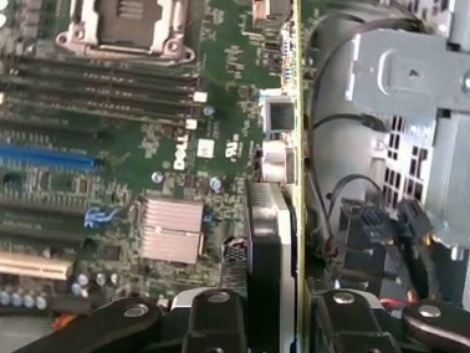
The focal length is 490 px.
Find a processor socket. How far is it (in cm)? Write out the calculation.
Position in the image: (128, 1)
Edges: (71, 3), (186, 16)
Size in pixels = √((186 − 71)² + (16 − 3)²) = 116 px
Actual size ≈ 8.5 cm
Distance = focal length × actual size / size in pixels = 490 × 8.5 / 116 = 35.9 cm
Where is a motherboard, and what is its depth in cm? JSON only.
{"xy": [100, 73], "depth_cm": 36.1}
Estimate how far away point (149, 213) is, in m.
0.362
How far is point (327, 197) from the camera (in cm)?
37.6
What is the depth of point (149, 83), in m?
0.361
